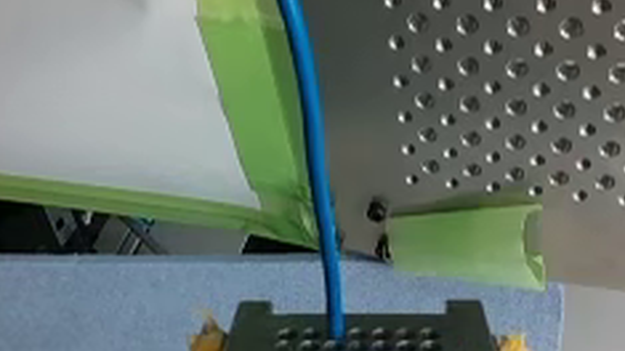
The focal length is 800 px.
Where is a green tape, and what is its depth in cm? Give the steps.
Position in the image: (474, 240)
Opposite edges: (392, 245), (538, 245)
Size in the image = 538 - 392 = 146 px
True size ≈ 7.6 cm
Distance = focal length · true size / size in the image = 800 · 7.6 / 146 = 41.6 cm
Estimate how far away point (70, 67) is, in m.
0.41
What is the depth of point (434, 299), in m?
0.47
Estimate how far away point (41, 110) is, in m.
0.45
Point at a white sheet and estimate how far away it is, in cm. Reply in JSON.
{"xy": [14, 9], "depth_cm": 39.7}
